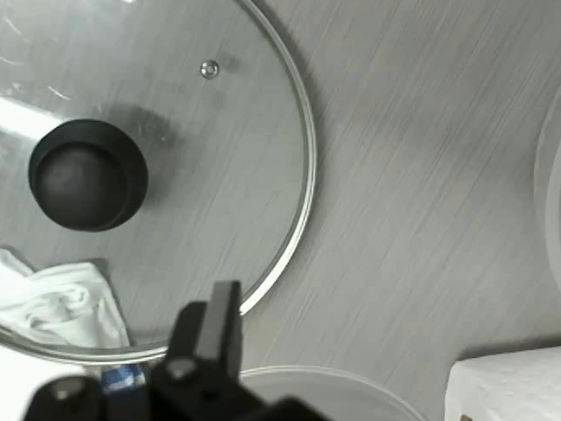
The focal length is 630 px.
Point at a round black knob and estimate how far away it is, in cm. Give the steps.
Position in the image: (86, 169)
Endpoints: (28, 175), (147, 175)
Size in pixels = 147 − 28 = 119 px
Physical size ≈ 5.4 cm
Depth = focal length × physical size ÷ size in pixels = 630 × 5.4 ÷ 119 = 28.6 cm
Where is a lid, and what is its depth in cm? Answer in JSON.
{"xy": [63, 31], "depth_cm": 32.7}
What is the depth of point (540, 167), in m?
0.365
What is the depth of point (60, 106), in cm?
34.3
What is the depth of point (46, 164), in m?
0.295
